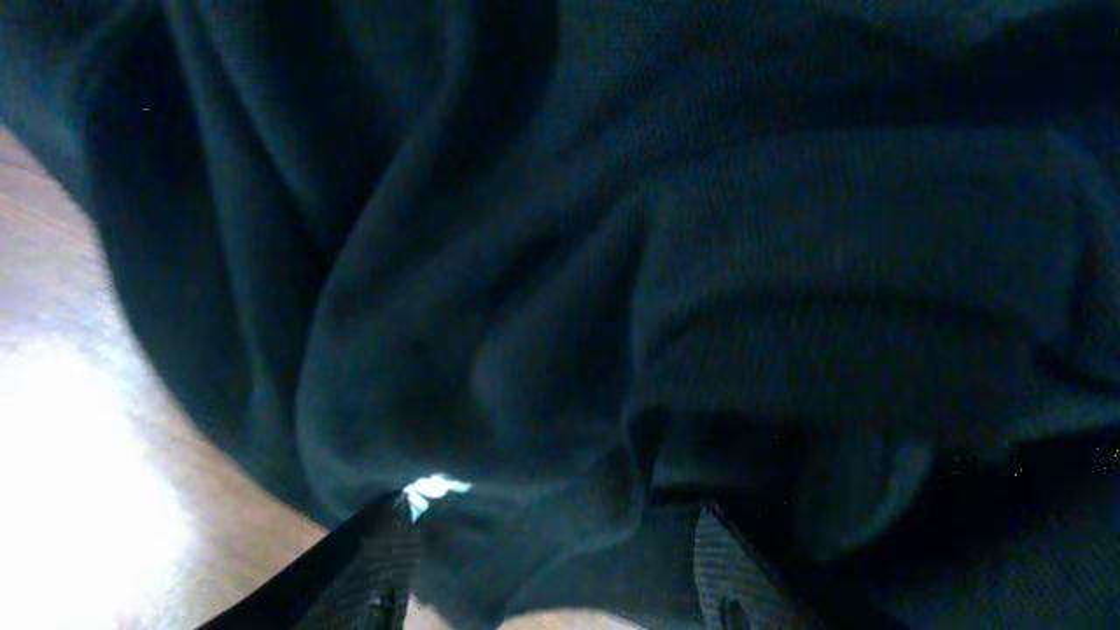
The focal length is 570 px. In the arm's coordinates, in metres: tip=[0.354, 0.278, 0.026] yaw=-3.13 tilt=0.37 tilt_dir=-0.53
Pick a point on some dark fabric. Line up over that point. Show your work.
Dark fabric: pixel (511, 233)
Going straight down, the gripper lands at: (579, 477)
Error right in the image ~ -0.013 m
Error up in the image ~ 0.046 m
Image right, in the arm's axes = (cos(yaw), sin(yaw)) = (cos(-3.13), sin(-3.13)) = (-1.000, -0.012)
Image up, in the arm's axes = (-sin(yaw), cos(yaw)) = (0.012, -1.000)
Move = error right * image right + error up * image up = -0.013 * (-1.000, -0.012) + 0.046 * (0.012, -1.000) = (0.014, -0.046) m
Target = tip + move = (0.354, 0.278) + (0.014, -0.046) = (0.368, 0.232) m
Length of the move = sqrt(0.014**2 + (-0.046)**2) = 0.048 m
Already lined up (within 0.02 m)? 0.048 >= 0.02, so no
